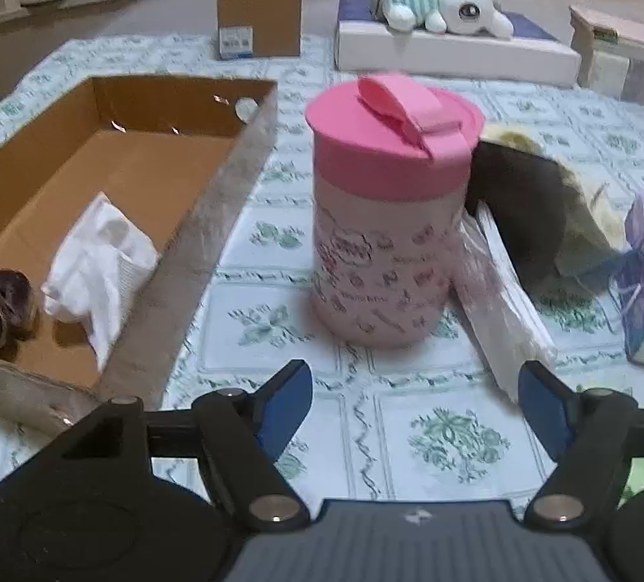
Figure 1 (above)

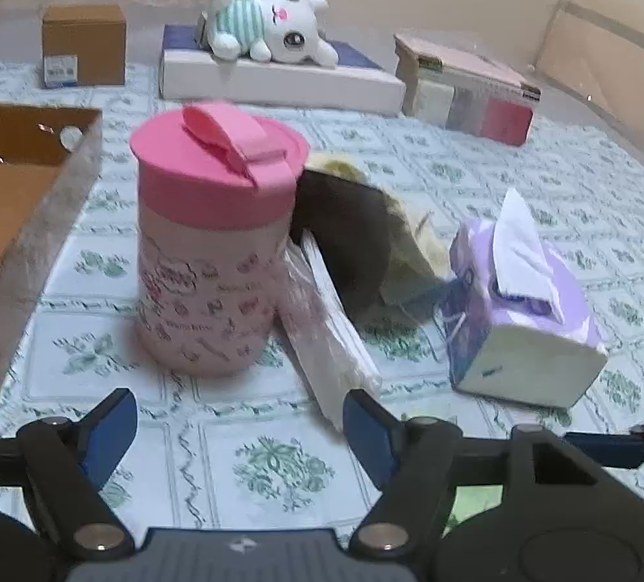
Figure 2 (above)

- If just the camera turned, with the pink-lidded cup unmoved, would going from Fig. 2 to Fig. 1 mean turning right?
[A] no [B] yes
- A
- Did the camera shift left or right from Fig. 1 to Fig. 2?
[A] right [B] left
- A
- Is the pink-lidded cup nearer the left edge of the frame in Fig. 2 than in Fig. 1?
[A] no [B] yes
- B
